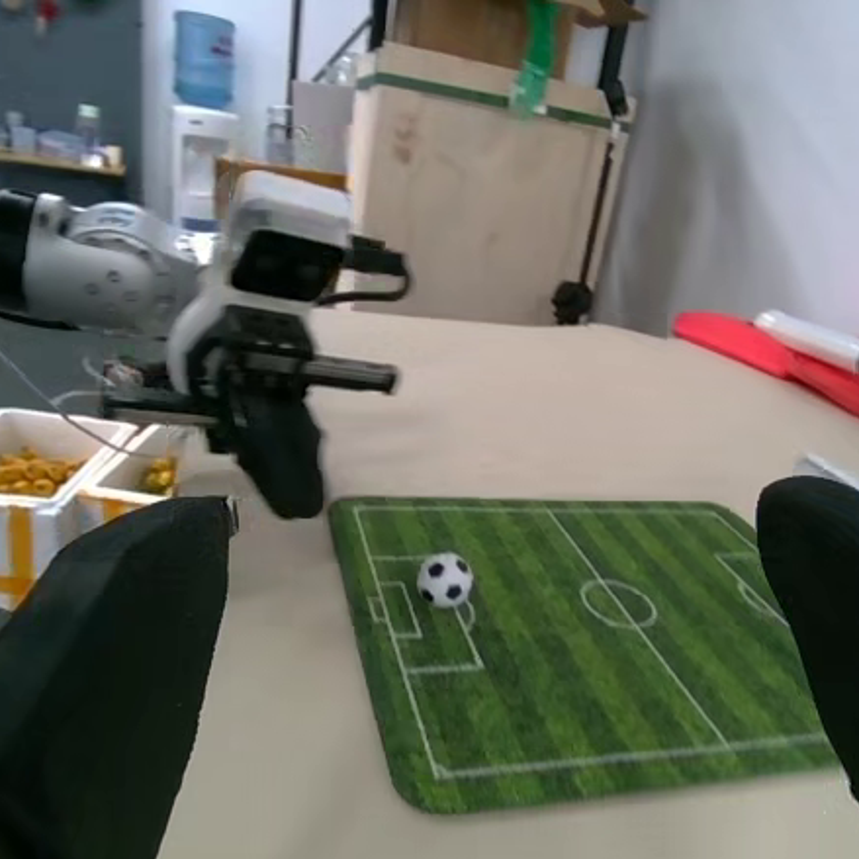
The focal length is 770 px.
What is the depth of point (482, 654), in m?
0.29
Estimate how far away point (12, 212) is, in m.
0.34
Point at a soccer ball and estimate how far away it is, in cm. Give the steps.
Pixel: (447, 578)
Edge pixels: (417, 580), (472, 580)
Span in pixels = 472 - 417 = 55 px
Real span ≈ 2.2 cm
Distance = focal length × real span / span in pixels = 770 × 2.2 / 55 = 30.8 cm
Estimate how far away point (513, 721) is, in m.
0.26
